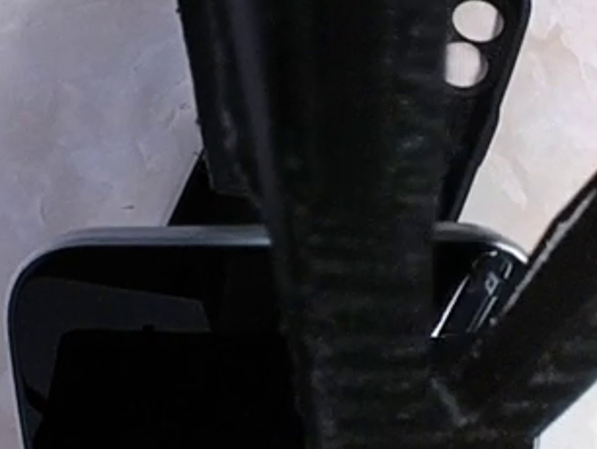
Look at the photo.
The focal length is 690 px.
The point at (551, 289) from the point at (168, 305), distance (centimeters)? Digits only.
5.0
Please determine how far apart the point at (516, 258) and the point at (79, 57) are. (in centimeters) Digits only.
19.1
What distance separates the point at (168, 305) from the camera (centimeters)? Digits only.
8.4
